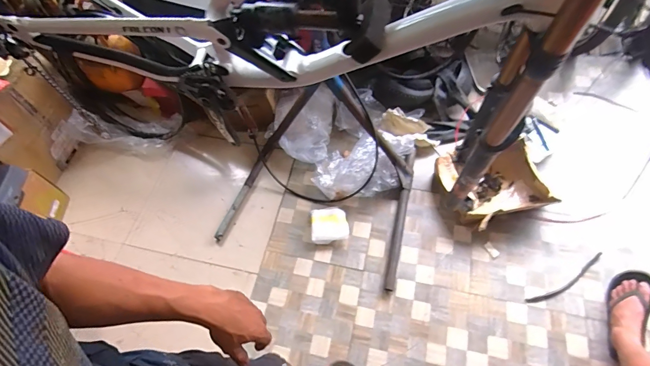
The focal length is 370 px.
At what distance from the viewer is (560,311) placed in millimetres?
1327

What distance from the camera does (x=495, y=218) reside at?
1.485m

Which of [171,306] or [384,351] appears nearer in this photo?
[171,306]

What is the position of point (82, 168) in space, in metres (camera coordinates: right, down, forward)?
(-1.167, -0.070, 1.759)

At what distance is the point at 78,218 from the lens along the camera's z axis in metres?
1.594

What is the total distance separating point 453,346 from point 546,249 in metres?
0.541

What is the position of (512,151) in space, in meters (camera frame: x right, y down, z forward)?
(0.779, -0.133, 1.522)

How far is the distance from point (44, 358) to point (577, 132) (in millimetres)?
2042

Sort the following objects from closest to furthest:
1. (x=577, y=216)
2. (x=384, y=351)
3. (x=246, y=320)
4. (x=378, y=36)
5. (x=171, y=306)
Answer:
1. (x=171, y=306)
2. (x=246, y=320)
3. (x=378, y=36)
4. (x=384, y=351)
5. (x=577, y=216)

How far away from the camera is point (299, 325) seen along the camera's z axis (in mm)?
1355

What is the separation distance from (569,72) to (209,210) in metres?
1.944

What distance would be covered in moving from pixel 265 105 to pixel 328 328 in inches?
37.85

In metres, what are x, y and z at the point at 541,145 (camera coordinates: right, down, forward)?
(0.991, -0.171, 1.670)

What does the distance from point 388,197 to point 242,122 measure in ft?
2.466

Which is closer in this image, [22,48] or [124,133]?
[22,48]

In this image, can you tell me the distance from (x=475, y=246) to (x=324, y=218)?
2.022 ft

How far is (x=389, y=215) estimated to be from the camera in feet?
5.065

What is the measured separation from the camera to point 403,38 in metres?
0.636

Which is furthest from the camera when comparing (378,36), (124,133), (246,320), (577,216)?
(124,133)

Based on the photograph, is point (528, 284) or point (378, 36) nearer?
point (378, 36)

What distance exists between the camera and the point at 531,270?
1.398 m

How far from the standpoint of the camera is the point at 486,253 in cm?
144.1

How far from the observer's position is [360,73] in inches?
72.21
